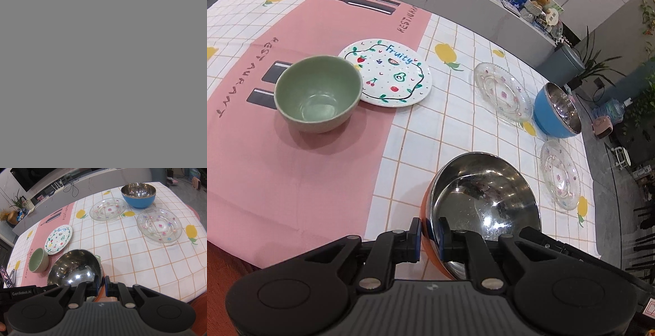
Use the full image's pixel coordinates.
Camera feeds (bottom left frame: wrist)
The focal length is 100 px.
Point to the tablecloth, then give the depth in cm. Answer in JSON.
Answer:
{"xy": [129, 252], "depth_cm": 25.3}

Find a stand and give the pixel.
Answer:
[13,276]

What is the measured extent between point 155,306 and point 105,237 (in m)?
0.27

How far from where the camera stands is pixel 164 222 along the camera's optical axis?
25.3 centimetres

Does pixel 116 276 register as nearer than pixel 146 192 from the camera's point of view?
Yes

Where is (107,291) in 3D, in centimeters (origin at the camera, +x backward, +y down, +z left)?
(-9.2, 3.6, -0.6)

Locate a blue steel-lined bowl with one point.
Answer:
[139,195]

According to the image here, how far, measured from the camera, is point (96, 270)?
17.8cm

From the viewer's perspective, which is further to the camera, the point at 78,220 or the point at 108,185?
the point at 108,185

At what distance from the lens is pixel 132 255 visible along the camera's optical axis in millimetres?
246

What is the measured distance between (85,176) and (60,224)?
1.38m

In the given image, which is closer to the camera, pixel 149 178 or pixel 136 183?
pixel 136 183

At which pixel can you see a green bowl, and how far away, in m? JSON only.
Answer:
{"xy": [38, 260], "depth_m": 0.335}

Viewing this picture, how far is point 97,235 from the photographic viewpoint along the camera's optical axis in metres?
0.32

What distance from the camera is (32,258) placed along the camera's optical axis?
31.9 centimetres

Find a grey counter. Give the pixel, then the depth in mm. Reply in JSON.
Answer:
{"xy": [82, 184], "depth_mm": 1183}

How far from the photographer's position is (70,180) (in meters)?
1.25

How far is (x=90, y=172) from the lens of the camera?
1206mm

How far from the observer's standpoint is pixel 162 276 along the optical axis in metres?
0.19

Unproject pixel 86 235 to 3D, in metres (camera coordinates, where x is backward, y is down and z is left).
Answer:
(-0.334, -0.069, 0.054)

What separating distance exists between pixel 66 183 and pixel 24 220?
3.919 ft

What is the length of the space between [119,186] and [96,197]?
3.795 ft
